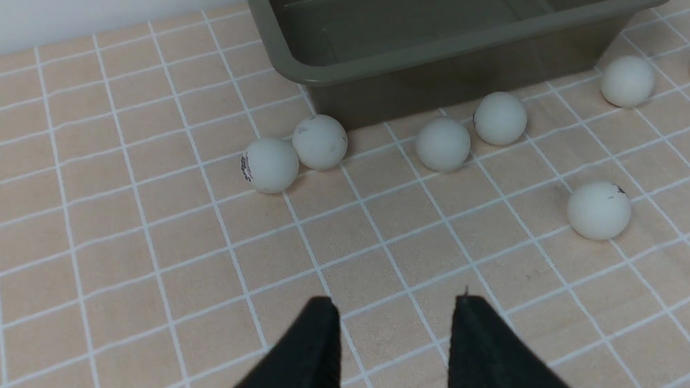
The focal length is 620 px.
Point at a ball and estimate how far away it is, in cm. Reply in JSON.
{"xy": [599, 206], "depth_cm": 40.1}
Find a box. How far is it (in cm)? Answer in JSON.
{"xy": [416, 20], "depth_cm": 56.5}
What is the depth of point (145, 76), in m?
0.519
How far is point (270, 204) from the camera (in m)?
0.442
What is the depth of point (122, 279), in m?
0.404
